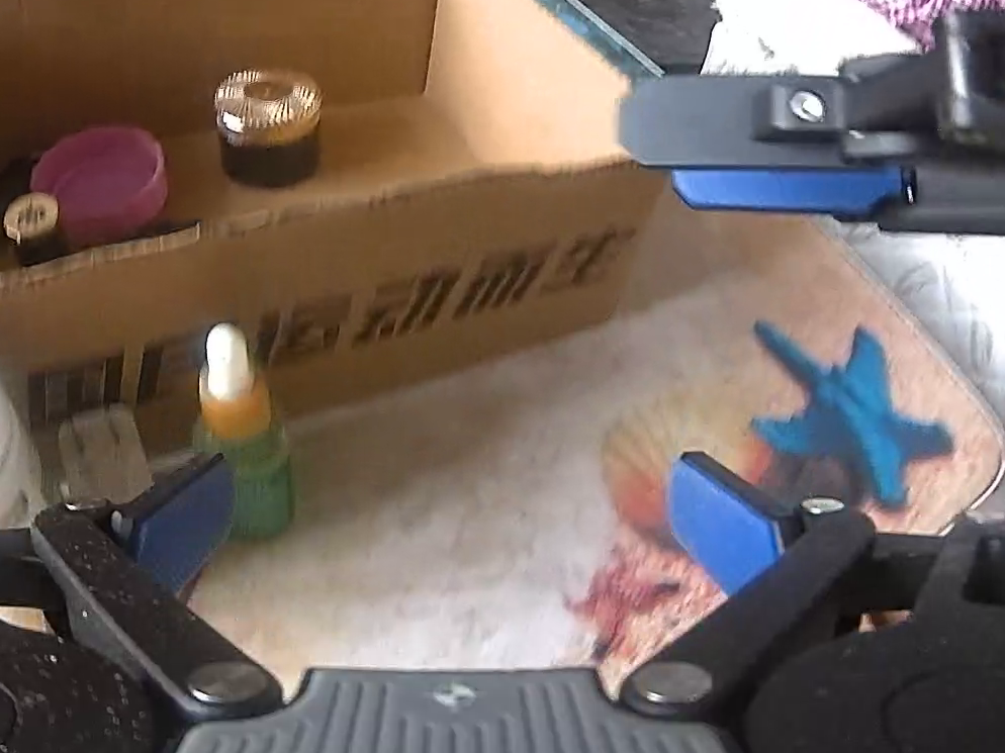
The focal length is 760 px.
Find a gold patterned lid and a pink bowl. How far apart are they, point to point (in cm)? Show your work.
Gold patterned lid: at (256, 105), depth ~ 37.8 cm
Pink bowl: at (104, 174), depth ~ 37.6 cm
Difference in the image plane ~ 9.2 cm
Depth difference = 37.8 - 37.6 = 0.2 cm
Total distance = sqrt(difference in the image plane**2 + depth difference**2) = sqrt(9.2**2 + 0.2**2) = 9.2 cm
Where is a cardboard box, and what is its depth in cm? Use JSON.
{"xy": [470, 214], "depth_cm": 25.7}
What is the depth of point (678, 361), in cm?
35.6
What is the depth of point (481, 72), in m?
0.419
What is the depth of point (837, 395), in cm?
35.3
